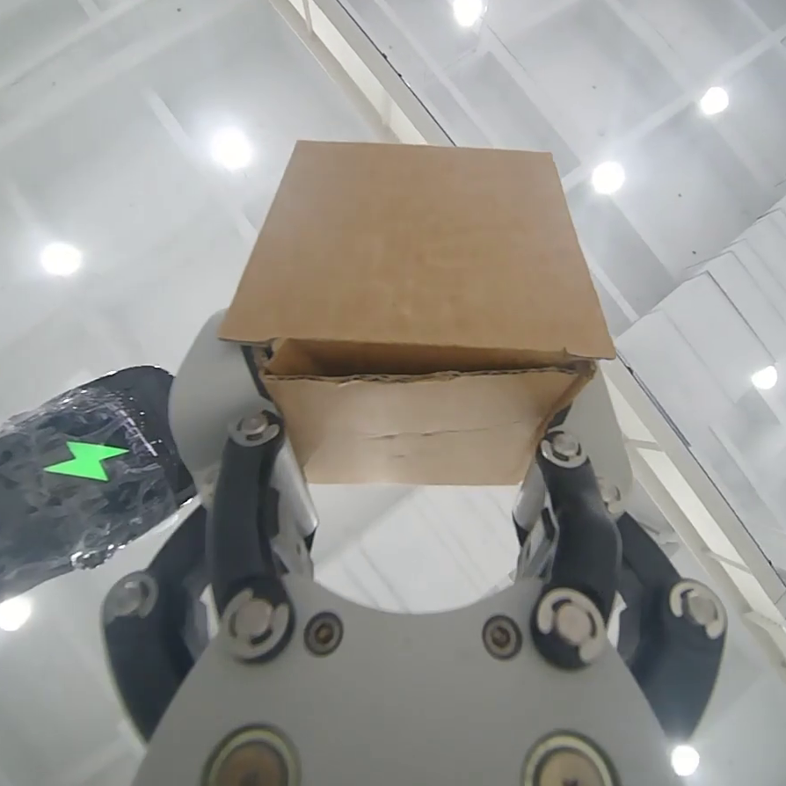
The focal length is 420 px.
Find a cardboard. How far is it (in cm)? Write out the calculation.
Pixel: (416, 295)
Endpoints: (228, 312), (602, 315)
Apparent size = √((602 - 228)² + (315 - 312)²) = 374 px
Real size ≈ 8.2 cm
Distance = focal length × real size / apparent size = 420 × 8.2 / 374 = 9.2 cm
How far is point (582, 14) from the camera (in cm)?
426.0
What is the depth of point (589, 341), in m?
0.087
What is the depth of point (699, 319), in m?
3.759
